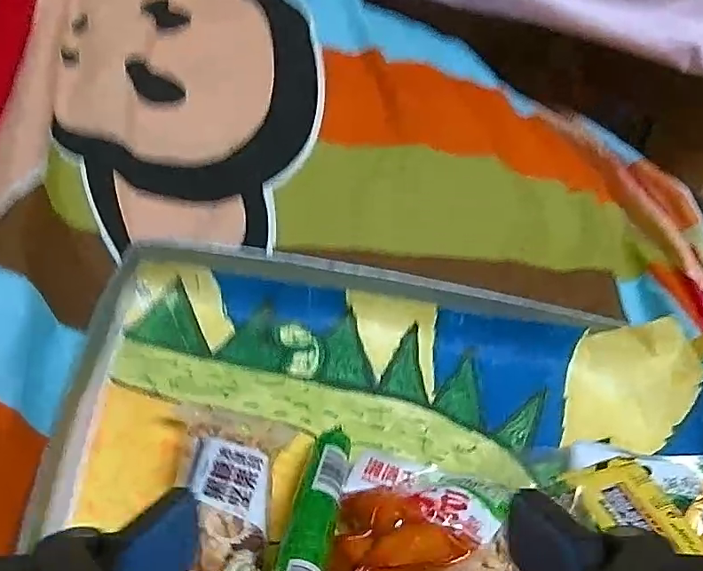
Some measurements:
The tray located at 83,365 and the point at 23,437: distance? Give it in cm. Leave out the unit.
4.5
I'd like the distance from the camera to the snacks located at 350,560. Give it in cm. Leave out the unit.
23.0
